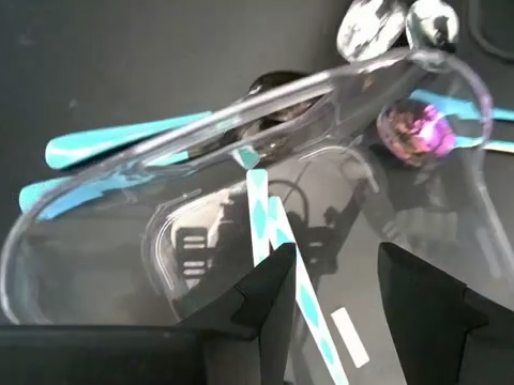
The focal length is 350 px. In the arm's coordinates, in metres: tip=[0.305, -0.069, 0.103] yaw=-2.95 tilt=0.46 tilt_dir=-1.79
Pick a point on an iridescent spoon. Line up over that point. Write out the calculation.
Iridescent spoon: at (413, 127)
Spot straight below the gripper: (287, 238)
Error right in the image ≈ 0.075 m
Error up in the image ≈ 0.068 m
Image right, in the arm's axes = (cos(yaw), sin(yaw)) = (cos(-2.95), sin(-2.95)) = (-0.982, -0.190)
Image up, in the arm's axes = (-sin(yaw), cos(yaw)) = (0.190, -0.982)
Move = error right × image right + error up × image up = 0.075 × (-0.982, -0.190) + 0.068 × (0.190, -0.982) = (-0.061, -0.081) m
Goal = tip + move = (0.305, -0.069) + (-0.061, -0.081) = (0.244, -0.150) m
Distance to move = √((-0.061)² + (-0.081)²) = 0.101 m
Already lined up (within 0.02 m)? 0.101 ≥ 0.02, so no
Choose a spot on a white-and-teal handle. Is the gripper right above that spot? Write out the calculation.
White-and-teal handle: at (274, 229)
Spot straight below the gripper: (287, 238)
Error right in the image ≈ -0.009 m
Error up in the image ≈ 0.007 m
Image right, in the arm's axes = (cos(yaw), sin(yaw)) = (cos(-2.95), sin(-2.95)) = (-0.982, -0.190)
Image up, in the arm's axes = (-sin(yaw), cos(yaw)) = (0.190, -0.982)
Move = error right × image right + error up × image up = -0.009 × (-0.982, -0.190) + 0.007 × (0.190, -0.982) = (0.010, -0.005) m
Goal = tip + move = (0.305, -0.069) + (0.010, -0.005) = (0.315, -0.074) m
Distance to move = √(0.010² + (-0.005)²) = 0.011 m
Lined up (within 0.02 m)? 0.011 < 0.02, so yes
